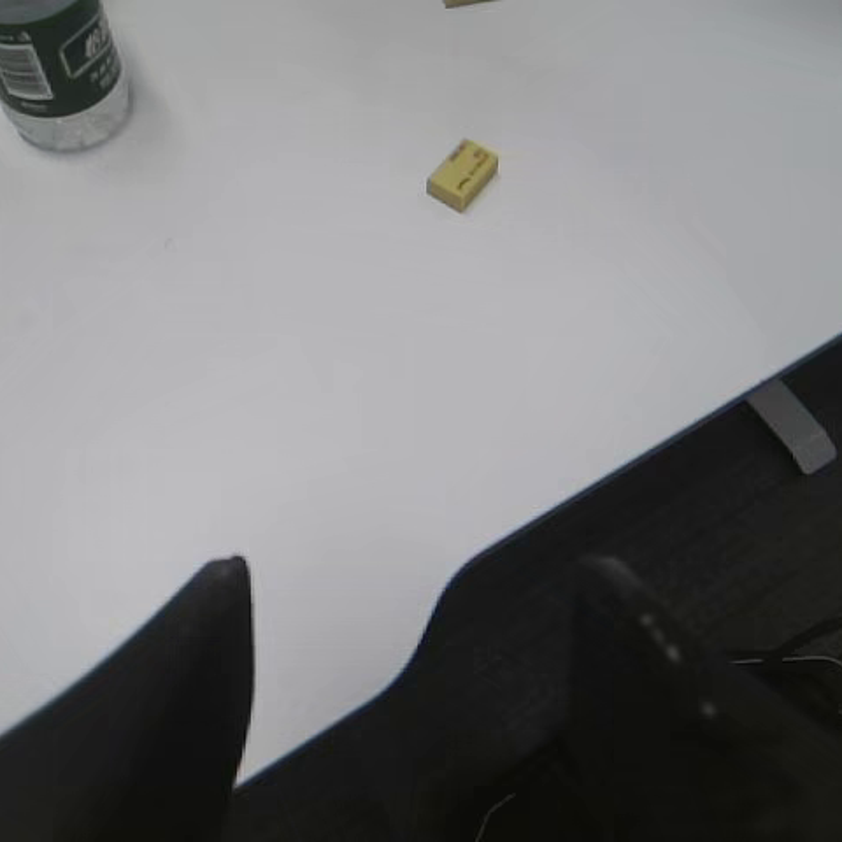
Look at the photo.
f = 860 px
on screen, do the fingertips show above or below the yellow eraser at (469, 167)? Below.
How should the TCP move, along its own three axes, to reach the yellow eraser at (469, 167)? 3.3 centimetres right, 2.8 centimetres up and 31.4 centimetres forward.
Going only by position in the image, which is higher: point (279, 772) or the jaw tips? The jaw tips.
